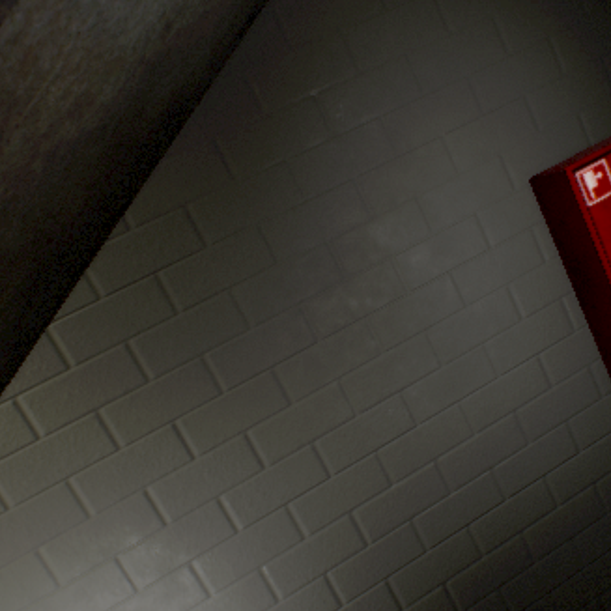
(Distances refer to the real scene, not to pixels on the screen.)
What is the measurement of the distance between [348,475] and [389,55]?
1636 mm

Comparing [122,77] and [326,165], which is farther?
[326,165]

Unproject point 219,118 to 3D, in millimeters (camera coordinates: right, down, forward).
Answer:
(-290, -664, 2180)

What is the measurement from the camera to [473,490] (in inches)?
96.5

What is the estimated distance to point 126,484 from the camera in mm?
2237

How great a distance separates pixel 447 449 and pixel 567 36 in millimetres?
1775

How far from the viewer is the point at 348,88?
7.35ft

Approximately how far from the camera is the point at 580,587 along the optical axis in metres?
2.57

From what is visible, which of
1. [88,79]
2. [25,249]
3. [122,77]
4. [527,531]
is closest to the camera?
[88,79]

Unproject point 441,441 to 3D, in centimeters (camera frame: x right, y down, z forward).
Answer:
(57, 56, 241)

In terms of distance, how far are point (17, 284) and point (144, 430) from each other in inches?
37.0

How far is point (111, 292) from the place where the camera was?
218cm

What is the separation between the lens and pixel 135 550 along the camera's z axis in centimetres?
226

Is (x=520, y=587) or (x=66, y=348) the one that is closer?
(x=66, y=348)

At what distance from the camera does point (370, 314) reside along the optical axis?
232 cm

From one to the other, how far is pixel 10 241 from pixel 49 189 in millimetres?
121

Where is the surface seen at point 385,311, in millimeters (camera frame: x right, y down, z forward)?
(329, 23, 2331)

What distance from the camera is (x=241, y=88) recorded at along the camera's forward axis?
2.18m

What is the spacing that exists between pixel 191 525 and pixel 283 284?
96 cm

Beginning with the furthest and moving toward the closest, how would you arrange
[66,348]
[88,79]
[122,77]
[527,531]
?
[527,531] → [66,348] → [122,77] → [88,79]

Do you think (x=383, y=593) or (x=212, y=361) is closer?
(x=212, y=361)

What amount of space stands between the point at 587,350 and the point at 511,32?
136 centimetres

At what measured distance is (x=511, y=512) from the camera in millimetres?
2485
